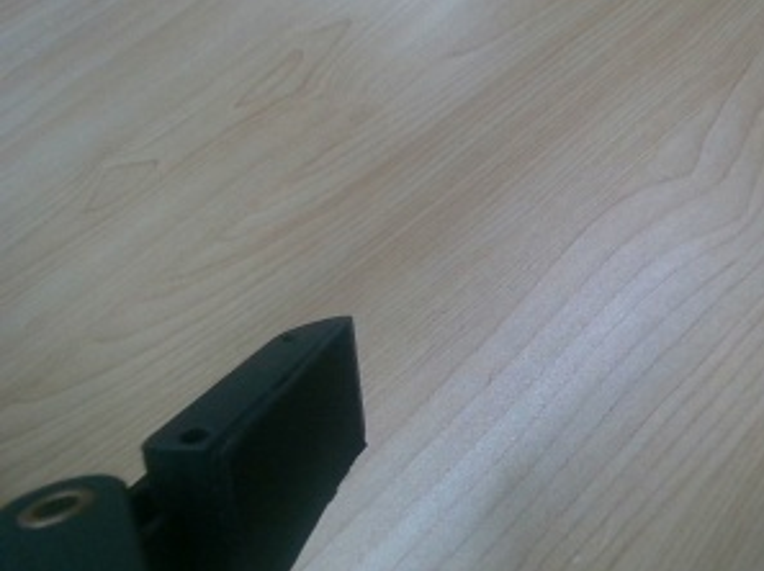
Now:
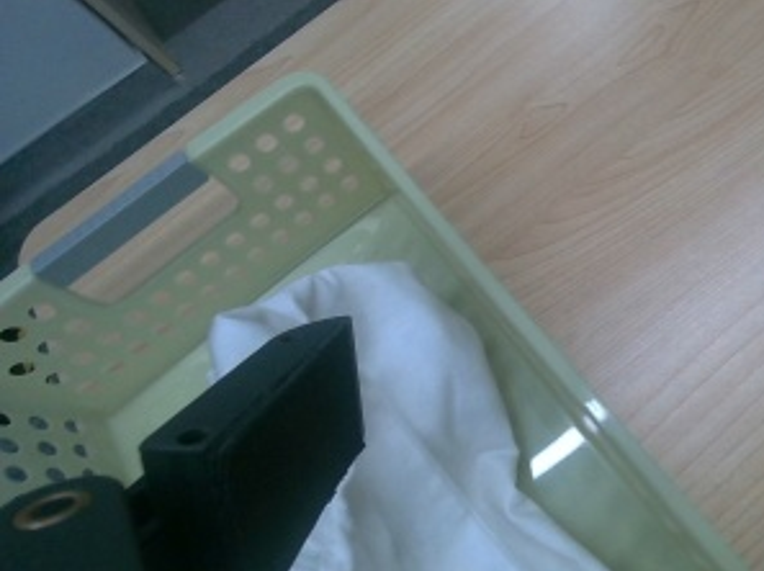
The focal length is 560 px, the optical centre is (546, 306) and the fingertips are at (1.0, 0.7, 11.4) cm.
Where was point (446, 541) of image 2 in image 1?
out of view
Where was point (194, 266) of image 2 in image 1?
out of view
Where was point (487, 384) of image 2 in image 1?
out of view
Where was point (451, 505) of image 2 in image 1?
out of view
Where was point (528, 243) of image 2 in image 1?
[68, 373]
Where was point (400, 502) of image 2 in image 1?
out of view
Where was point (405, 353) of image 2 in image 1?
out of view
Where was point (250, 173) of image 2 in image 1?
out of view
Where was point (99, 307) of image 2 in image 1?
out of view
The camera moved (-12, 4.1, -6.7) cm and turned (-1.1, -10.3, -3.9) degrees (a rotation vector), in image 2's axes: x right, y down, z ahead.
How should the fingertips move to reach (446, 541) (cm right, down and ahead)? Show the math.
Match in image 1: out of view, so can't triangulate
Depth by eye ≈ 20.5 cm
Right of the camera = (x − centre x) × depth / focal length = (446 − 546) × 20.5 / 560 = -3.7 cm
Down from the camera = (y − centre y) × depth / focal length = (541 − 306) × 20.5 / 560 = 8.6 cm
From the fingertips = (right, down, depth) − fingertips = (-3.7, 8.6, 20.5) − (1.0, 0.7, 11.4) = (-4.7, 7.9, 9.1) cm
If I closed now, would that point be between the fingertips? no
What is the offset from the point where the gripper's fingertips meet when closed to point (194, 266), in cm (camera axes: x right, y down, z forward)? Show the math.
Match in image 1: out of view, so can't triangulate
Depth by eye ≈ 26.8 cm
Right of the camera ≈ -17.0 cm
Down from the camera ≈ -1.9 cm
From the fingertips = (right, down, depth) − fingertips = (-17.0, -1.9, 26.8) − (1.0, 0.7, 11.4) = (-18.0, -2.6, 15.4) cm
If I closed now, would that point be between the fingertips? no
